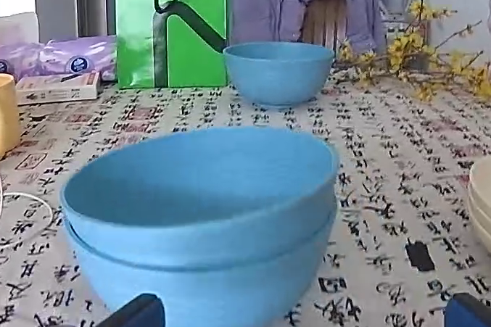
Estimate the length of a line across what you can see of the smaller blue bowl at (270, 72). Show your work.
True span: about 12.8 cm
Edge pixels: (228, 74), (328, 74)
Span in the image = 328 - 228 = 100 px
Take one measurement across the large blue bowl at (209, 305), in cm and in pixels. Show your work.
True span: about 11.0 cm
Edge pixels: (92, 287), (315, 274)
Span in the image = sqrt((315 - 92)^2 + (287 - 274)^2) = 223 px
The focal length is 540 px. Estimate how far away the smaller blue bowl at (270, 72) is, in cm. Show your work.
Distance = focal length * true span / span in the image = 540 * 12.8 / 100 = 69.1 cm
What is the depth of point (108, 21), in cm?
418.6
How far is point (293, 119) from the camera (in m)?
0.662
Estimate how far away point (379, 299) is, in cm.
32.7
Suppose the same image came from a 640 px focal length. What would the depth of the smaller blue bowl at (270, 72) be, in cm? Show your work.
Distance = focal length * true span / span in the image = 640 * 12.8 / 100 = 81.9 cm
